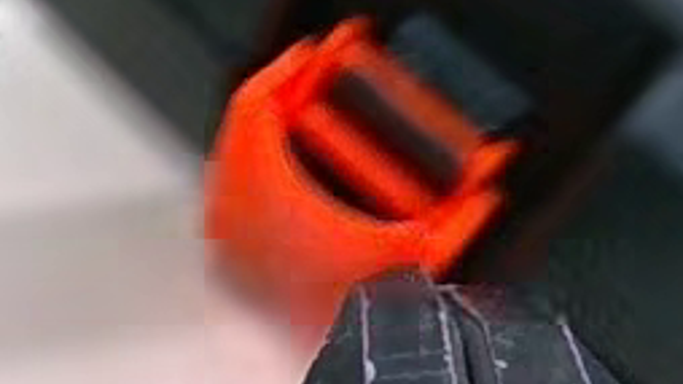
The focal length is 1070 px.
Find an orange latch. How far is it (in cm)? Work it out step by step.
Location: (350, 175)
Edges: (236, 94), (448, 267)
Size in pixels = √((448 - 236)² + (267 - 94)²) = 274 px
True size ≈ 3.1 cm
Distance from the camera = focal length · true size / size in pixels = 1070 · 3.1 / 274 = 12.1 cm
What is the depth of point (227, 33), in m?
0.12
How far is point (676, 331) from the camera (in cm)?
10.7
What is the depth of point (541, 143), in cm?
11.0
